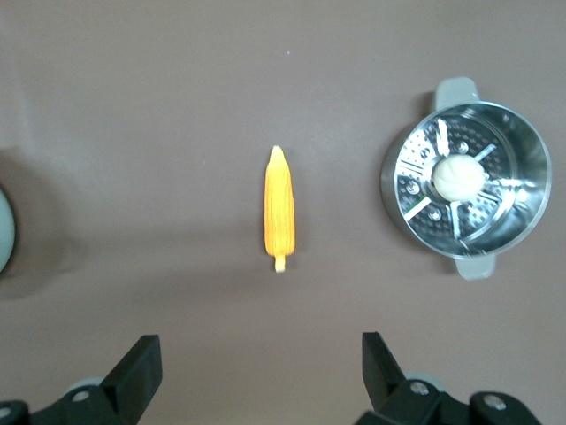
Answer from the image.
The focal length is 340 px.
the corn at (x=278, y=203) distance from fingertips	15.3 inches
